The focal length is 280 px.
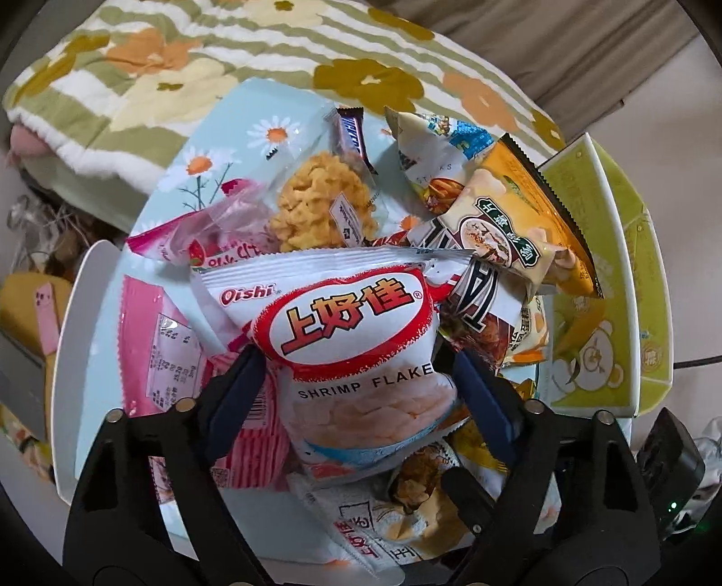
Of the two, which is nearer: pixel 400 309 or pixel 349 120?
pixel 400 309

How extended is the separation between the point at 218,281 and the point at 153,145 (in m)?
0.41

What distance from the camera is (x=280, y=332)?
10.0 centimetres

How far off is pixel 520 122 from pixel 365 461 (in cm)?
111.6

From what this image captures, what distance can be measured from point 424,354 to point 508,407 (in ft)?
0.12

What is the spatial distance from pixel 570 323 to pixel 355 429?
9.90 inches

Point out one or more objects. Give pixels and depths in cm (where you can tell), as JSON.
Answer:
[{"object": "chocolate bar", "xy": [352, 135], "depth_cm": 23.5}, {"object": "flowered blanket", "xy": [181, 68]}, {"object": "pink bag", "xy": [158, 352], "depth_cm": 9.3}, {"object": "round table", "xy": [253, 113], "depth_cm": 22.9}, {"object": "clear noodle-snack pack", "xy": [321, 203]}, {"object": "orange-beige bag", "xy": [510, 226], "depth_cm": 13.0}]

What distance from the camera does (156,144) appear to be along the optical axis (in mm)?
329

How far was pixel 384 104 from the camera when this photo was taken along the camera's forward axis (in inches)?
22.36

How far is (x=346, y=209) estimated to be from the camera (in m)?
0.17

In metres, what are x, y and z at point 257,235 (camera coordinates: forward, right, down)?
(0.156, -0.061, -0.025)

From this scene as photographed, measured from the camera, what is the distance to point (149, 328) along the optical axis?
9.6 centimetres

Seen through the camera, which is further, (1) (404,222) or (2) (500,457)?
(1) (404,222)

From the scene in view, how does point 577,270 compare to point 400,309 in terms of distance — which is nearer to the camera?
point 400,309

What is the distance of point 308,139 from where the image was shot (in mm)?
241

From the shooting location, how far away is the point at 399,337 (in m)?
0.10

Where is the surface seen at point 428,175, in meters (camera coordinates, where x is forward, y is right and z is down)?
(0.209, 0.054, -0.082)

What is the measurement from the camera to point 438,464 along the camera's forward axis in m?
0.14
